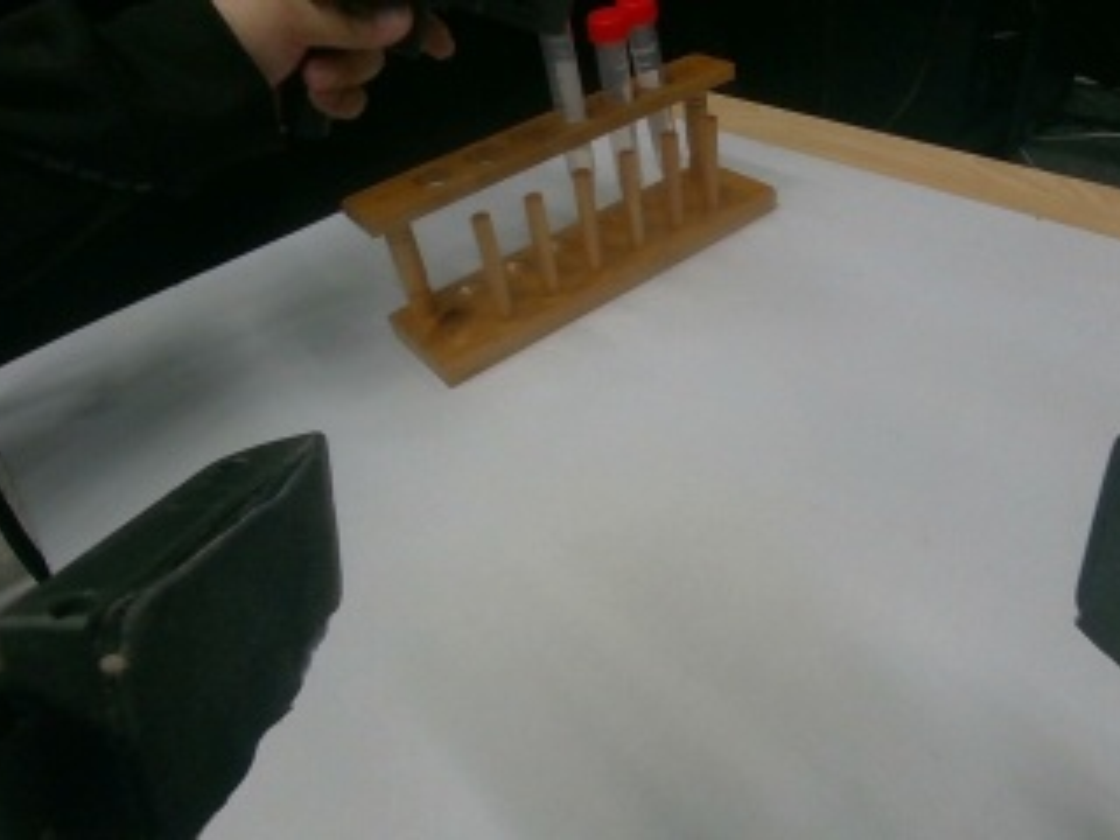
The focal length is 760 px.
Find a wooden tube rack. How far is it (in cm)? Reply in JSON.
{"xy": [467, 323], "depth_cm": 40.5}
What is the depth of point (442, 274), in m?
0.47
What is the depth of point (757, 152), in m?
0.55
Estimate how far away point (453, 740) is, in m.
0.25
